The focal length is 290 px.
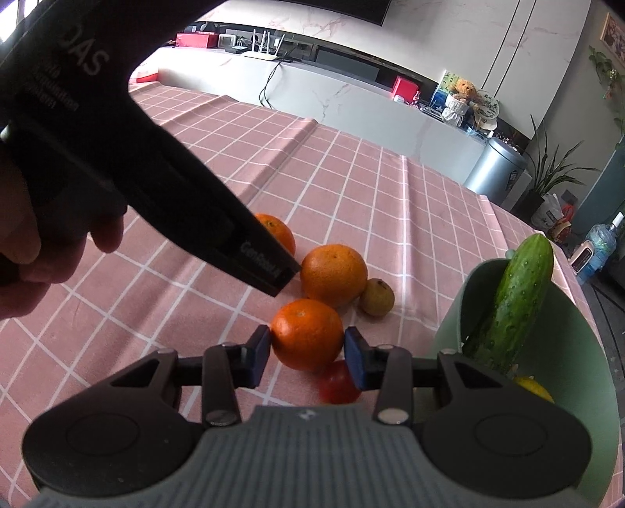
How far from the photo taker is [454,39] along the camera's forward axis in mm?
1150

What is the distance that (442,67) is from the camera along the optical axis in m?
1.300

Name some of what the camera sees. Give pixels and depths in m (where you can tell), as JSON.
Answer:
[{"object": "green bowl", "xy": [585, 351]}, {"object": "cucumber", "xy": [512, 304], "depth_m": 0.149}, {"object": "small brownish fruit", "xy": [376, 297], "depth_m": 0.202}, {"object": "red tomato", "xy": [338, 383], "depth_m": 0.149}]

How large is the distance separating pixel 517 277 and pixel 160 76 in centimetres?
208.4

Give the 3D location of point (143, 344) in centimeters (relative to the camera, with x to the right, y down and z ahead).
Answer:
(-10.0, 4.9, 15.3)

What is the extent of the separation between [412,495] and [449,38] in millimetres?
1903

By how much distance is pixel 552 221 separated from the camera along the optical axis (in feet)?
5.001

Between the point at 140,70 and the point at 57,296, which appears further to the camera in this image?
the point at 140,70

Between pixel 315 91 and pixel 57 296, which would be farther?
pixel 315 91

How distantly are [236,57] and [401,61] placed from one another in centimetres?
94.9

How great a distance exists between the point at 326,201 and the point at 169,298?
188 millimetres

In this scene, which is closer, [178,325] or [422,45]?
[178,325]

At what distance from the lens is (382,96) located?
4.358 ft

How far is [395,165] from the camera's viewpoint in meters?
0.422

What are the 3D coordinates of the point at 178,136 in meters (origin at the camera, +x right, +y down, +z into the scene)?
(-0.168, -0.163, 0.327)

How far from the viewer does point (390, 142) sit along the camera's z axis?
149.1 cm

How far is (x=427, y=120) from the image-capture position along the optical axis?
135.0 centimetres

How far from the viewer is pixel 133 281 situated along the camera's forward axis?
0.179 meters
